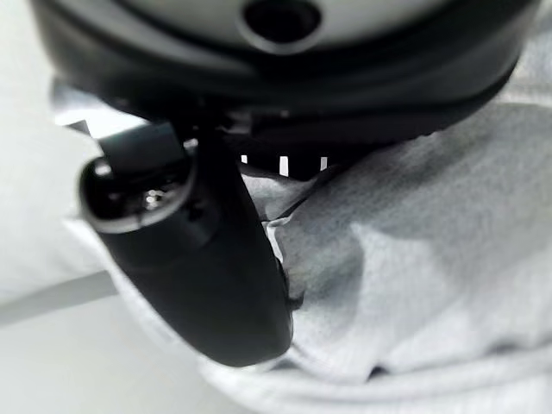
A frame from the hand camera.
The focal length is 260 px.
the point at (196, 281) z distance from camera = 7 centimetres
point-to-point distance the point at (172, 256)–the point at (336, 90) = 6 centimetres
depth reading for the point at (336, 90) = 6 centimetres
the point at (164, 297) distance from viewpoint = 7 centimetres
